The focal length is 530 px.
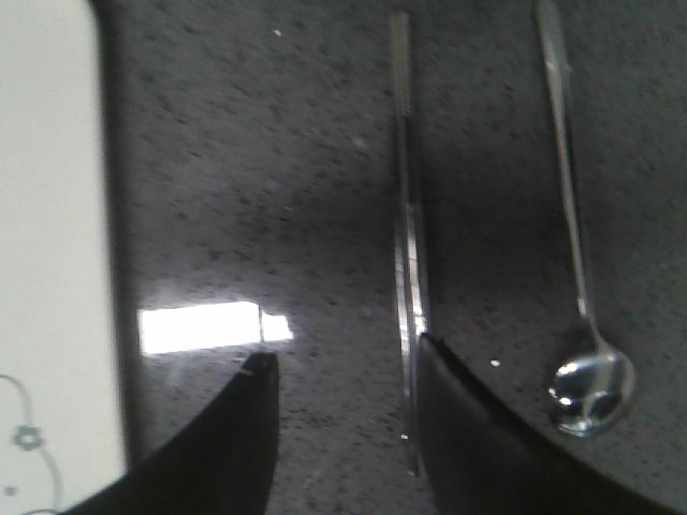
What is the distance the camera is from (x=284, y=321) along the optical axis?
215mm

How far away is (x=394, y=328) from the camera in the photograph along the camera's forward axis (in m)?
0.218

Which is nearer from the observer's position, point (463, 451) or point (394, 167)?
point (463, 451)

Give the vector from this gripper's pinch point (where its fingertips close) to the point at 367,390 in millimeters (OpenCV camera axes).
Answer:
(8, 28, 104)

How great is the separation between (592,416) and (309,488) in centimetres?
12.3

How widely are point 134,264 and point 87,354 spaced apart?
0.132 feet

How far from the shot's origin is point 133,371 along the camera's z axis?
0.213 meters

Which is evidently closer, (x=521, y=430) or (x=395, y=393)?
(x=521, y=430)

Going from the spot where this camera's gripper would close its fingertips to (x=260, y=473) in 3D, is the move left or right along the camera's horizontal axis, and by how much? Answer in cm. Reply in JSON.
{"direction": "left", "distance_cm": 1.7}

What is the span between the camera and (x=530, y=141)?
0.213 m

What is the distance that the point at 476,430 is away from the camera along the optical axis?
0.080 meters

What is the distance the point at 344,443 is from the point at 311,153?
0.395 ft

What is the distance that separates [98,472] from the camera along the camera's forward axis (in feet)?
0.705

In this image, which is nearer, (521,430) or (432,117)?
(521,430)

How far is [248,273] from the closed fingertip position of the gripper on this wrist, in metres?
0.105

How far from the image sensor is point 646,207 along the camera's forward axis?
21.9 cm

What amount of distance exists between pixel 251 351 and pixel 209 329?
0.019 meters

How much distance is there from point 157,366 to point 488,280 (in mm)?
139

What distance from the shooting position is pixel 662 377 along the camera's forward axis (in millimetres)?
228

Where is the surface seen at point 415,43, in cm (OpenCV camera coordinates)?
(3.0, -7.9, 20.7)

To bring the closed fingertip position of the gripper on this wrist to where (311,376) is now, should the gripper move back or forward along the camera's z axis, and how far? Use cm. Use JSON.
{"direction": "forward", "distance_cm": 10.1}

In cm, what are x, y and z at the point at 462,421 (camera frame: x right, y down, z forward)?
(1.9, 2.8, 8.4)

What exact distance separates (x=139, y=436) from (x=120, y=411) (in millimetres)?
13

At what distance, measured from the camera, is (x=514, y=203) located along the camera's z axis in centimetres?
21.5

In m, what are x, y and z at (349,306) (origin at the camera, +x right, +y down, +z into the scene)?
(0.004, 0.025, 0.216)
